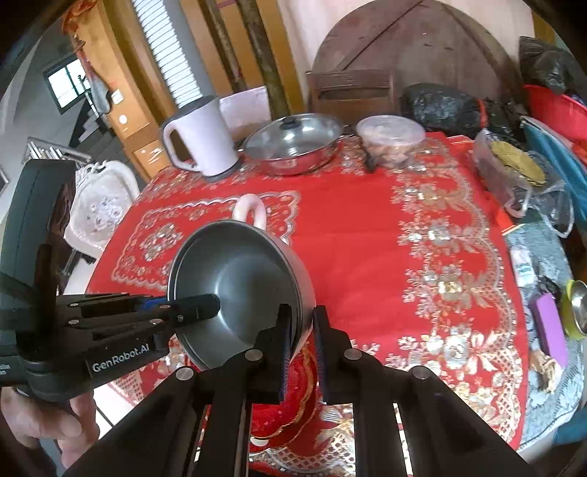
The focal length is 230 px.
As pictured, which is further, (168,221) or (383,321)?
(168,221)

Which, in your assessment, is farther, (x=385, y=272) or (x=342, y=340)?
(x=385, y=272)

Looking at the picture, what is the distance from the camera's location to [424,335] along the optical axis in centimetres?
27.8

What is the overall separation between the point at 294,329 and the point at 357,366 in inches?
1.97

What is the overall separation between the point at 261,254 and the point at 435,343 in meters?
0.280

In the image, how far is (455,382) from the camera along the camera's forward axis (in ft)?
0.732

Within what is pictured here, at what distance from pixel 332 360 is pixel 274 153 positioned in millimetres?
617

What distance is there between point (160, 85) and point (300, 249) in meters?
1.232

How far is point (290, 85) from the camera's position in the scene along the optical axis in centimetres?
86.0

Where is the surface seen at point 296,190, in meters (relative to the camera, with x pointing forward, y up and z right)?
(0.515, 0.145, -0.007)

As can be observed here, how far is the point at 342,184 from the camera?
49.3 centimetres

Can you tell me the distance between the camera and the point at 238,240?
0.510ft

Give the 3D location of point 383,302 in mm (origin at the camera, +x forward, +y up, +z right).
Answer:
(323, -76, 128)

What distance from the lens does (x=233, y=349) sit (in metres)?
0.152

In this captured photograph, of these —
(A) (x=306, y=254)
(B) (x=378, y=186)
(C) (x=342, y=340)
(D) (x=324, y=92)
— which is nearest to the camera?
(C) (x=342, y=340)

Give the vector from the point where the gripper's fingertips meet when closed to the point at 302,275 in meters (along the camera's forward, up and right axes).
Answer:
(0.002, 0.023, 0.001)

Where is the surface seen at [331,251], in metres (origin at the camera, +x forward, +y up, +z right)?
(0.396, 0.001, 0.057)

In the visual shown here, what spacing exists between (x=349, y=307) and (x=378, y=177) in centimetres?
32.2

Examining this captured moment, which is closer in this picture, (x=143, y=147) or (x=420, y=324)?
(x=420, y=324)

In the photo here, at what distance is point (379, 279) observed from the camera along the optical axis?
1.136 feet

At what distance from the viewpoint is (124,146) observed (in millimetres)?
1046

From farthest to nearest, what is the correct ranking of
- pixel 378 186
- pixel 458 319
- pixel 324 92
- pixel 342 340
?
pixel 324 92
pixel 378 186
pixel 458 319
pixel 342 340

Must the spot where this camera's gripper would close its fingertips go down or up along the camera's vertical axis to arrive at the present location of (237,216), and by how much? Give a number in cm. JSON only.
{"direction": "up", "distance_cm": 6.0}

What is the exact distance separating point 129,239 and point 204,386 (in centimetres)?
74.2

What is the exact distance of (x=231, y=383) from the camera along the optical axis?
65 mm

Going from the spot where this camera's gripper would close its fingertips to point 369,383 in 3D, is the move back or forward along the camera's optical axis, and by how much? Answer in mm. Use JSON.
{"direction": "back", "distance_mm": 66}

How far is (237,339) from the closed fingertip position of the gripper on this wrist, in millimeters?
63
